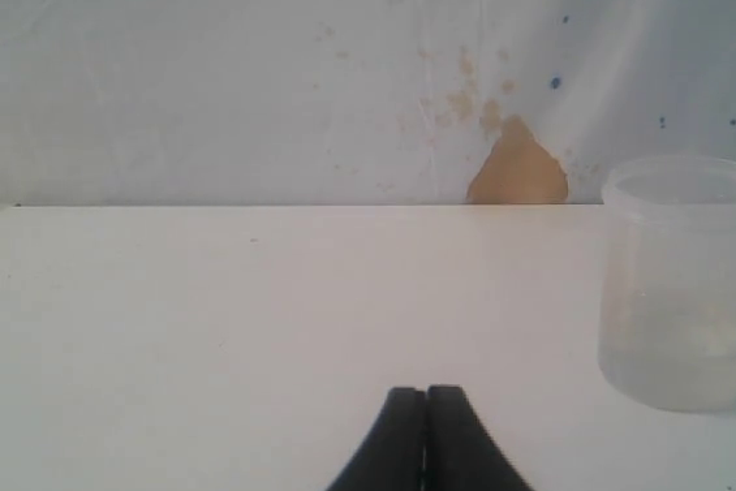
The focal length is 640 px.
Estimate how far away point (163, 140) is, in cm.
70.6
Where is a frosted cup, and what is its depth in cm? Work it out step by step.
Location: (683, 287)
Opposite edges: (688, 411), (693, 157)
Apparent size = √((693 − 688)² + (411 − 157)²) = 254 px
Actual size ≈ 16.0 cm
Distance = focal length × actual size ÷ apparent size = 640 × 16.0 ÷ 254 = 40.3 cm
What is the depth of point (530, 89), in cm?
65.2
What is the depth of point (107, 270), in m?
0.603
